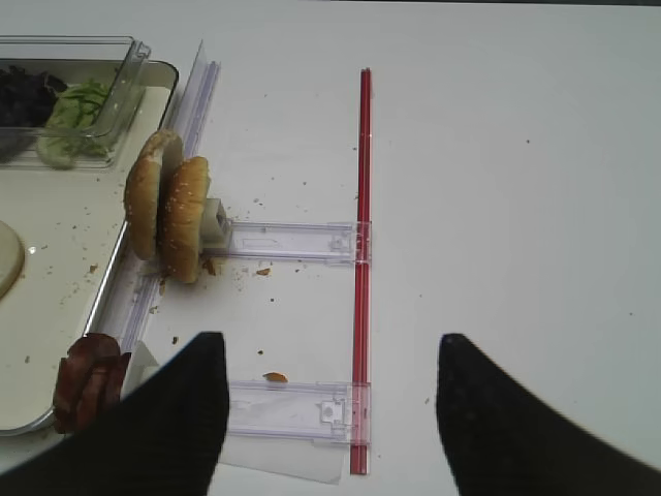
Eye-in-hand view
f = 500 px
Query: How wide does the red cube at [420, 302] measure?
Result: I don't see any red cube in this image.
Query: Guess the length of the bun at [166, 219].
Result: 0.087m
